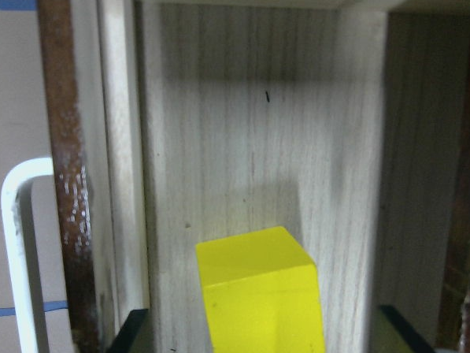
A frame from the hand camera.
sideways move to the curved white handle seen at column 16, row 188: left: 99 millimeters
